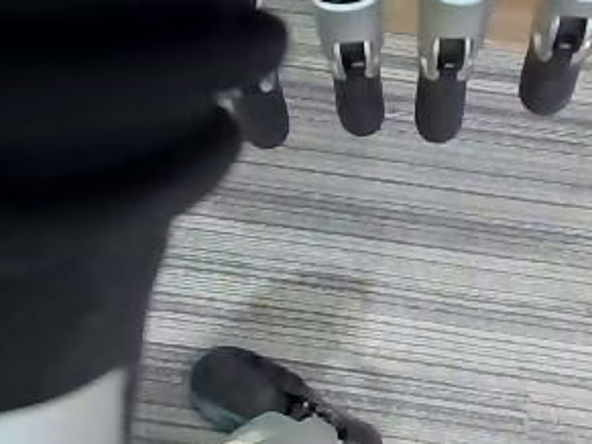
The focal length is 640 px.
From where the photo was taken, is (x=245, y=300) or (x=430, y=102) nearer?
(x=430, y=102)

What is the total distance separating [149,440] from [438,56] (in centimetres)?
47.5

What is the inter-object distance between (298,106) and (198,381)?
0.280 meters

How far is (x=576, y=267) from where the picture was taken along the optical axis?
1.894 feet

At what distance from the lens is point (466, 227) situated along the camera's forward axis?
23.46 inches

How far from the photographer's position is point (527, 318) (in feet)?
1.864

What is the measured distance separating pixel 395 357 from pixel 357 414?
6.0cm

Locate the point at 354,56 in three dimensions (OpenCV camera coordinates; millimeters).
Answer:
(18, -49, 186)

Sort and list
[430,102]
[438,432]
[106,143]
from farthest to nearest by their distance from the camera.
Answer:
1. [438,432]
2. [430,102]
3. [106,143]

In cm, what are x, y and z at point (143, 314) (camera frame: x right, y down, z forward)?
(-2.1, 1.3, 9.0)

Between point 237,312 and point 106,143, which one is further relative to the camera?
point 237,312

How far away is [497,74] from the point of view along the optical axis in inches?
25.05

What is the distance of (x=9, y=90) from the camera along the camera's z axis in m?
0.057

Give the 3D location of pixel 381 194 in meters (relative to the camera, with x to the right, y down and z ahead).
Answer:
(0.084, -0.026, 0.612)

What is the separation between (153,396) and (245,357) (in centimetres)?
8.7

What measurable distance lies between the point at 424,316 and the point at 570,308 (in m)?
0.134

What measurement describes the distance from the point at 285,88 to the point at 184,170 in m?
0.595

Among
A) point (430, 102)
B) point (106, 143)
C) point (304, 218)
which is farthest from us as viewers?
point (304, 218)

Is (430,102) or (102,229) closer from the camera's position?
(102,229)

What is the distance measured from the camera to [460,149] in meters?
0.618

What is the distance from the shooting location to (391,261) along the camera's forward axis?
0.593 m

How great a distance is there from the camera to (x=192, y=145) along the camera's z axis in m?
0.072

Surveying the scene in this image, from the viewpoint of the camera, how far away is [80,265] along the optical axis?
0.069m
